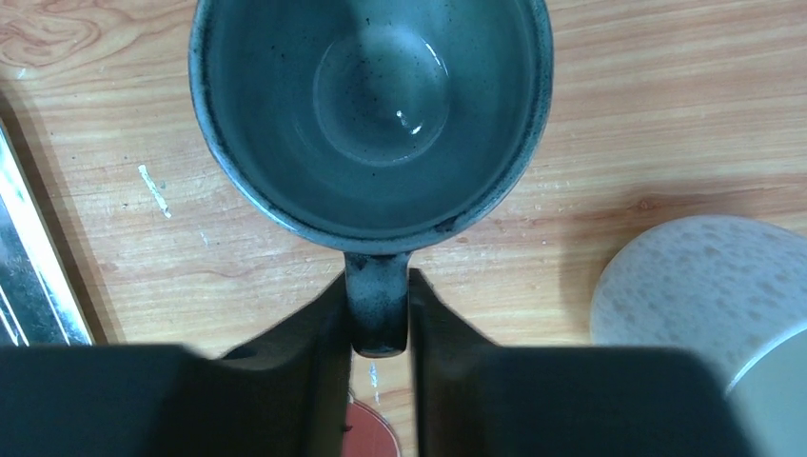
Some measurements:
[INFO] the speckled white mug at pixel 704,295 offset left or right of the gripper: Right: 0.11 m.
[INFO] the dark grey glazed ceramic mug at pixel 371,105 offset from the fingertips along pointing direction: 0.03 m.
